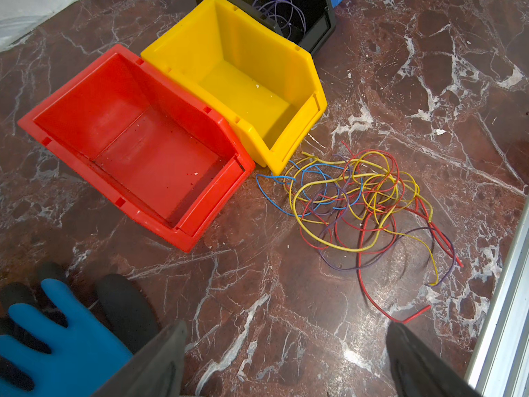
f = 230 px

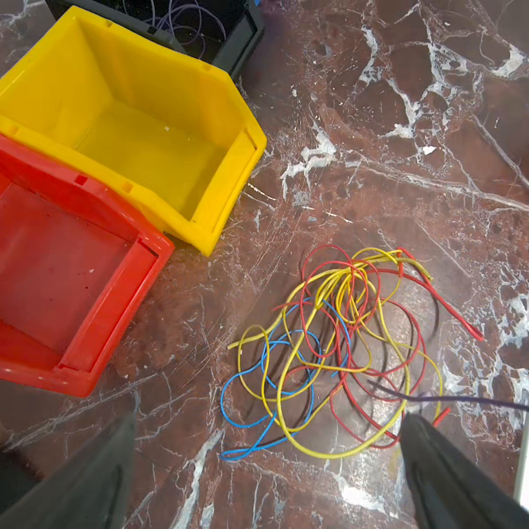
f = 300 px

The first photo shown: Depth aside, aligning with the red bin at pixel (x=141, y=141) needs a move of 18.4 centimetres to the left and 2.1 centimetres up.
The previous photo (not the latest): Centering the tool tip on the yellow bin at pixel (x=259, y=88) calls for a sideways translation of 3.7 centimetres to the left.
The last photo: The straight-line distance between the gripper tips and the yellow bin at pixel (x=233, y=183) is 19.9 centimetres.
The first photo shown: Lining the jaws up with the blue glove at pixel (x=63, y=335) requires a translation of 20.2 centimetres to the left and 10.7 centimetres down.
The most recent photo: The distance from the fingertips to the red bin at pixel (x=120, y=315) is 16.2 centimetres.
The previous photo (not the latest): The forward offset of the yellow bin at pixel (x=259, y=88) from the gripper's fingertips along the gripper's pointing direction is 30.9 centimetres.
